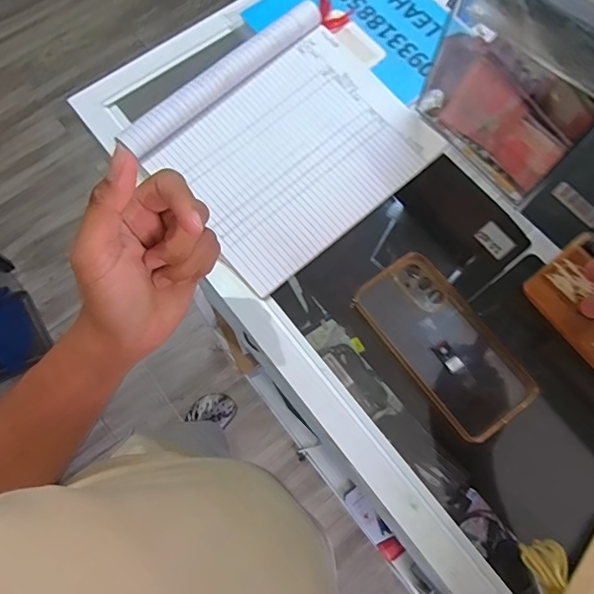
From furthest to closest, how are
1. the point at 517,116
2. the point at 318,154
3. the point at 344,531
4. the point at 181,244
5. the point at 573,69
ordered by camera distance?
the point at 344,531
the point at 318,154
the point at 517,116
the point at 573,69
the point at 181,244

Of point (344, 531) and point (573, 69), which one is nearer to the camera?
point (573, 69)

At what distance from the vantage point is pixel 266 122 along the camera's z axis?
18.21 inches

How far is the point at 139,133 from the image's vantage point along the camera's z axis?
439 millimetres

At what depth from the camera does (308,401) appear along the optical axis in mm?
382

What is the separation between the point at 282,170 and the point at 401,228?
0.260 meters

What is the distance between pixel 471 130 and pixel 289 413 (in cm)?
81.8

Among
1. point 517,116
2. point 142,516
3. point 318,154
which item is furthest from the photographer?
point 318,154

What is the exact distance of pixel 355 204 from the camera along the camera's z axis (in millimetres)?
440

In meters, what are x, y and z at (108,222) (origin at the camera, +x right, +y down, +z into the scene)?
(-0.110, -0.043, 0.260)

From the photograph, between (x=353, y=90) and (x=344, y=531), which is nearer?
(x=353, y=90)

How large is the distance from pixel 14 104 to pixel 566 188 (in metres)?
1.974

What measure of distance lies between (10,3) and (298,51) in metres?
2.045

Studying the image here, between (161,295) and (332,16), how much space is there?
1.288 ft

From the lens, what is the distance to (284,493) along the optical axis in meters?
0.429

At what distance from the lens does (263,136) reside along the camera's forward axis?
458mm

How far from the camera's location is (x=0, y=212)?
1565 millimetres

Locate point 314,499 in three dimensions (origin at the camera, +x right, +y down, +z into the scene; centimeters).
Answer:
(5.3, 61.6, 128.9)

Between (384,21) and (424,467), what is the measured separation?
0.537 meters

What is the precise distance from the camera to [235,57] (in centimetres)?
46.8

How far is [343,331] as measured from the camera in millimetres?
634

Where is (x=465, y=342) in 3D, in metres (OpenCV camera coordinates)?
(0.208, 0.058, 0.542)

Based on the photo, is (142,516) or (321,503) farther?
(321,503)
